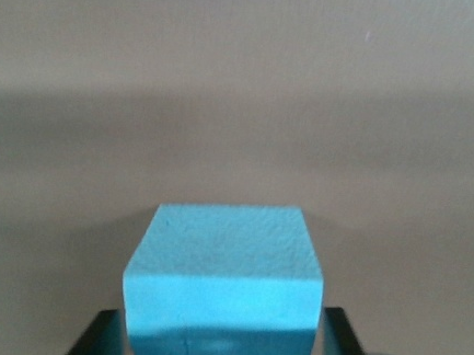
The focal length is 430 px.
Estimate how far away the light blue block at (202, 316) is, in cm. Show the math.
Real size ~ 5.5 cm
Edge pixels: (126, 316), (318, 316)
Size in the image = 318 - 126 = 192 px
Depth = focal length * real size / size in the image = 430 * 5.5 / 192 = 12.3 cm
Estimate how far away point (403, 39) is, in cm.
15.6
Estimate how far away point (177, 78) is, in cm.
15.7
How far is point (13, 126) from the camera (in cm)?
16.3
